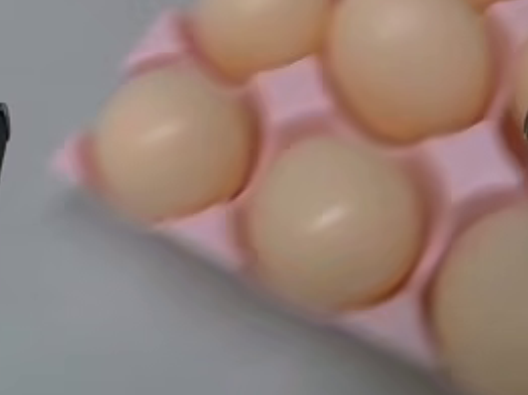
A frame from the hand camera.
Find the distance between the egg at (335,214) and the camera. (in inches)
6.2 in.
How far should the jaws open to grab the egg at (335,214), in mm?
36 mm.
